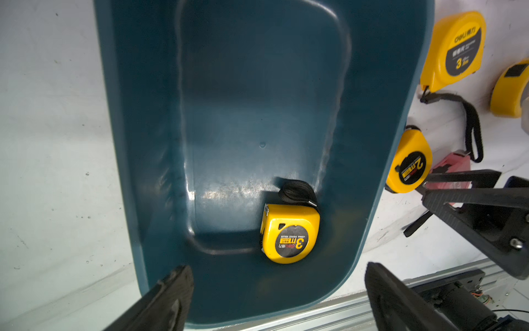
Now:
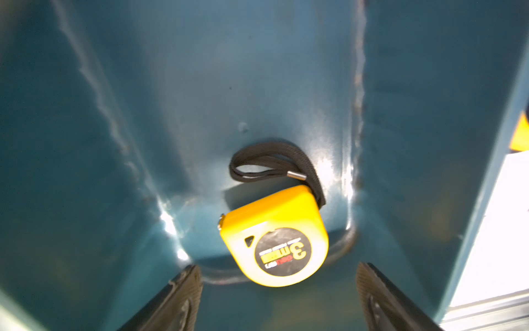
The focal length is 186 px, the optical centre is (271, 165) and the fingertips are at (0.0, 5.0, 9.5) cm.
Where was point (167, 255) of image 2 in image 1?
[181, 225]
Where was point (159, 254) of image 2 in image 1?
[174, 221]
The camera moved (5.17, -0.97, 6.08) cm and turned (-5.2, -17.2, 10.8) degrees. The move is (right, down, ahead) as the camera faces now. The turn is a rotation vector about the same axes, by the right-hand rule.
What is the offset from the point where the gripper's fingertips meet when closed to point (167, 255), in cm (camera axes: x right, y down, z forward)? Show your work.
Same point in image 1: (181, 225)
Lens distortion: small
Without the rotation = (181, 225) rotated by (5.2, 17.2, -10.8) degrees = (254, 212)
Disparity in x = 254 − 167 = 87 px
Pixels from centre = 254 − 271 = -17 px
Depth = (focal length × move right − pixels from centre × move ahead) ÷ disparity = (186 × 5.17 − (-17) × 6.08) ÷ 87 = (961.62 − (-103.36)) ÷ 87 = 1064.98 ÷ 87 = 12.2 cm
Right of the camera ≈ -6.9 cm
Down from the camera ≈ 5.5 cm
From the fingertips = (right, down, depth) − fingertips = (-6.9, 5.5, 12.2) − (0.0, 5.0, 9.5) = (-6.9, 0.5, 2.7) cm
Between the fingers? no
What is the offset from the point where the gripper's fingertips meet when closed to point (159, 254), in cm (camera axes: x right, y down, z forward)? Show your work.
Same point in image 1: (174, 221)
Lens distortion: small
Without the rotation = (174, 221) rotated by (5.2, 17.2, -10.8) degrees = (247, 209)
Disparity in x = 247 − 159 = 88 px
Pixels from centre = 247 − 271 = -24 px
Depth = (focal length × move right − pixels from centre × move ahead) ÷ disparity = (186 × 5.17 − (-24) × 6.08) ÷ 88 = (961.62 − (-145.92)) ÷ 88 = 1107.54 ÷ 88 = 12.6 cm
Right of the camera ≈ -7.6 cm
Down from the camera ≈ 5.6 cm
From the fingertips = (right, down, depth) − fingertips = (-7.6, 5.6, 12.6) − (0.0, 5.0, 9.5) = (-7.6, 0.6, 3.1) cm
Between the fingers? no
